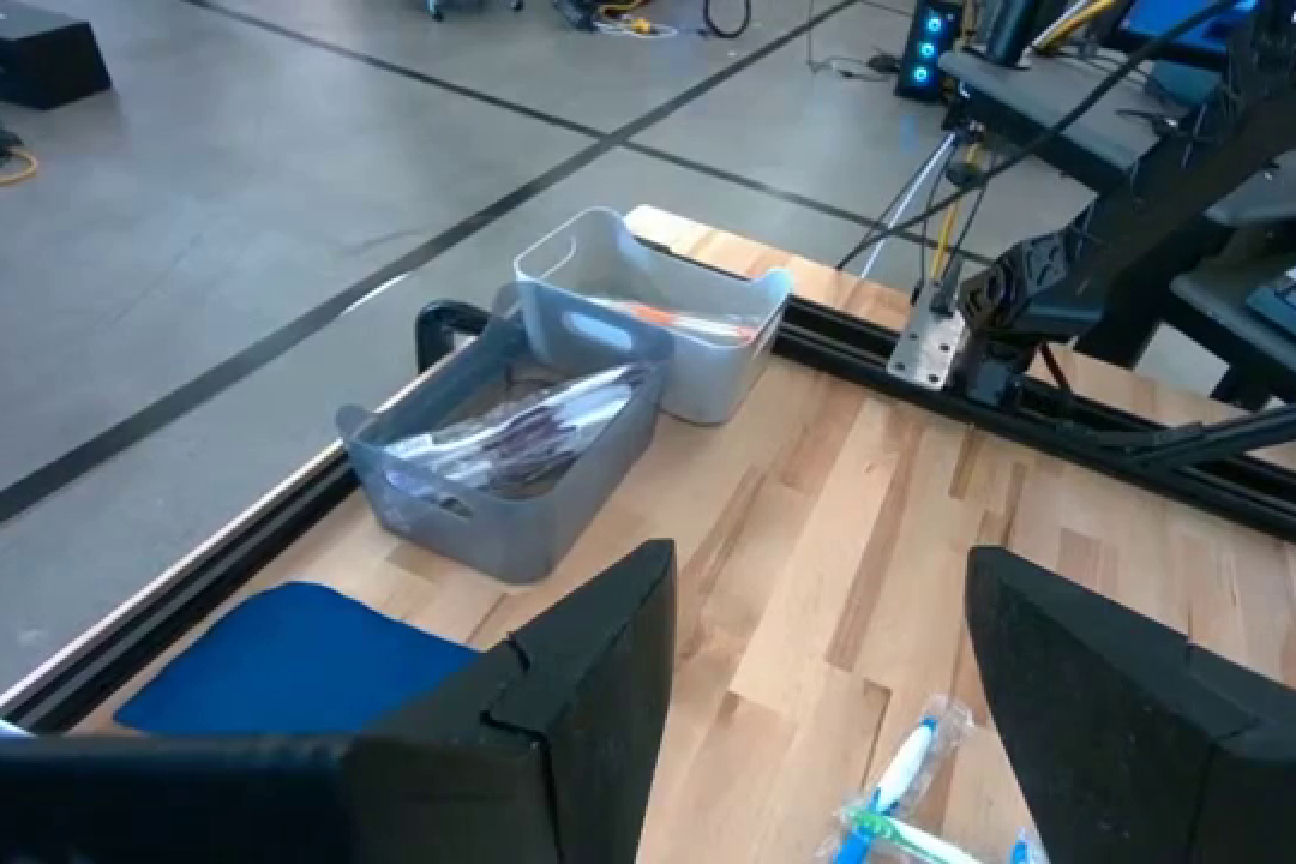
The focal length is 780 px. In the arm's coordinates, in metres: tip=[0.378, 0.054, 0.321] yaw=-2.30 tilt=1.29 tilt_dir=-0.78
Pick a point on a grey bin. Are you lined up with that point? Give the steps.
Grey bin: pixel (510, 536)
Where the gripper would land if lowered vertically: below the image
Error right in the image ≈ -0.103 m
Error up in the image ≈ 0.242 m
Image right, in the arm's axes = (cos(yaw), sin(yaw)) = (cos(-2.30), sin(-2.30)) = (-0.666, -0.746)
Image up, in the arm's axes = (-sin(yaw), cos(yaw)) = (0.746, -0.666)
Move = error right × image right + error up × image up = -0.103 × (-0.666, -0.746) + 0.242 × (0.746, -0.666) = (0.249, -0.084) m
Target = tip + move = (0.378, 0.054) + (0.249, -0.084) = (0.627, -0.030) m
Distance to move = √(0.249² + (-0.084)²) = 0.263 m
Lined up (within 0.02 m)? 0.263 ≥ 0.02, so no
